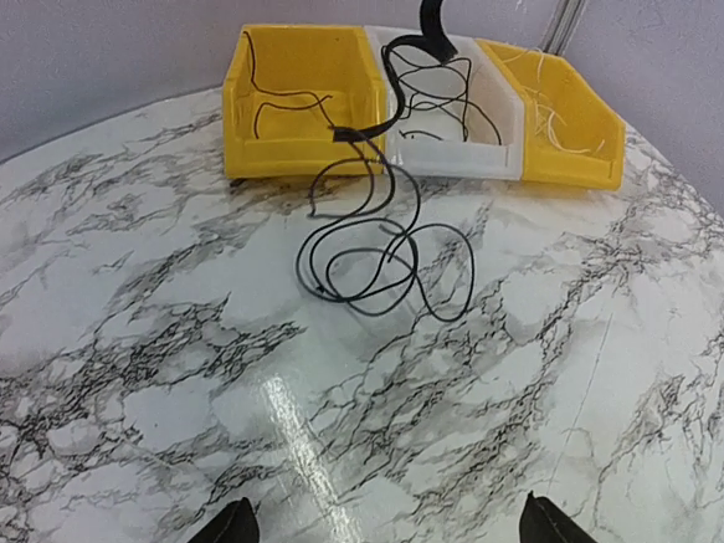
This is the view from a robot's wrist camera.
When adding a border on one side to centre the translucent white bin located at [481, 155], which side is left without a border, left or right? -> left
Which image half, right or left, should the arm drop a lid in so it is on the other side from the part of the translucent white bin located at [481, 155]? -> left
